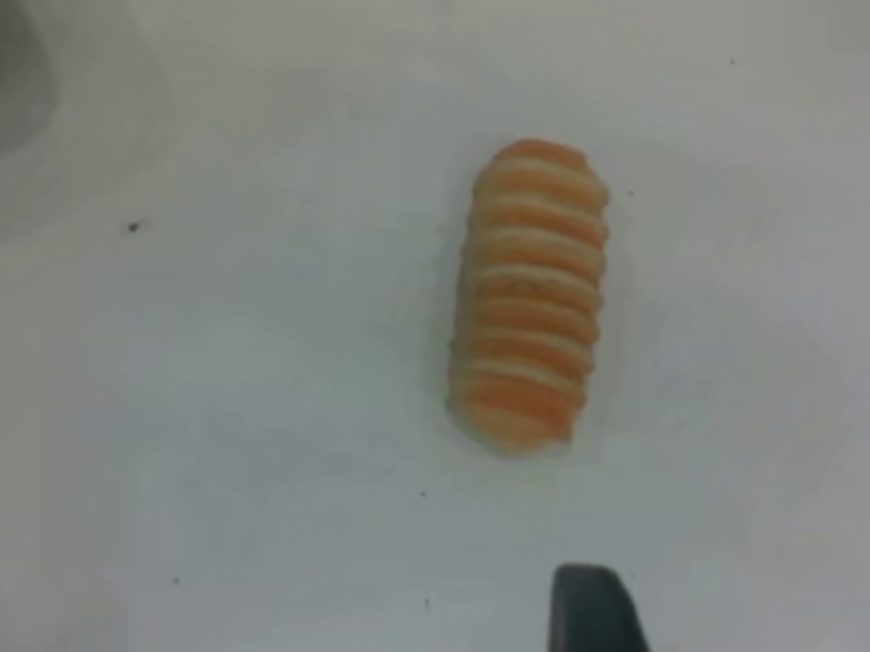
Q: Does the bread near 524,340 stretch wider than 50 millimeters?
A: yes
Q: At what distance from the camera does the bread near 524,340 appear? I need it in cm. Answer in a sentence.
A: The distance from the camera to the bread near 524,340 is 40.5 centimeters.
